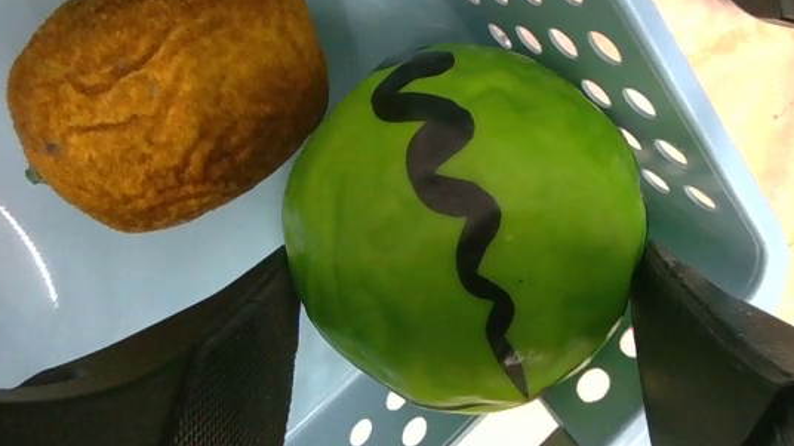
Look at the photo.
would the bumpy green fruit at 464,206 be more than 100 mm across
A. Yes
B. No
=> B
